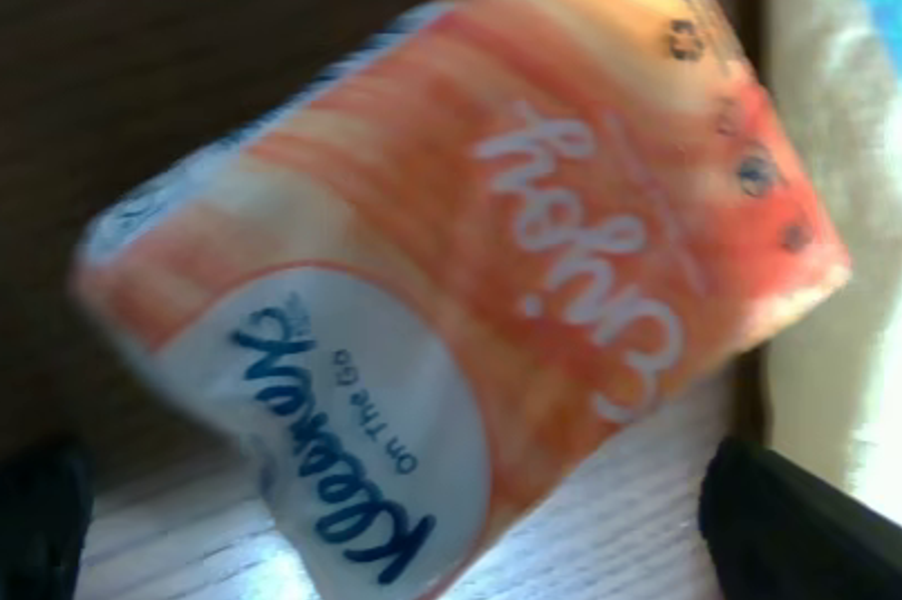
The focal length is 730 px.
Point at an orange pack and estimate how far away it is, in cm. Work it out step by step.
Position in the image: (430, 276)
Opposite edges: (227, 433), (760, 90)
Size in the image = sqrt((760 - 227)**2 + (433 - 90)**2) = 634 px
True size ~ 6.7 cm
Distance from the camera = focal length * true size / size in the image = 730 * 6.7 / 634 = 7.7 cm
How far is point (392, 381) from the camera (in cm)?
7.2
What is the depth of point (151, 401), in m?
0.098
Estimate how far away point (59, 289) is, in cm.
9.3
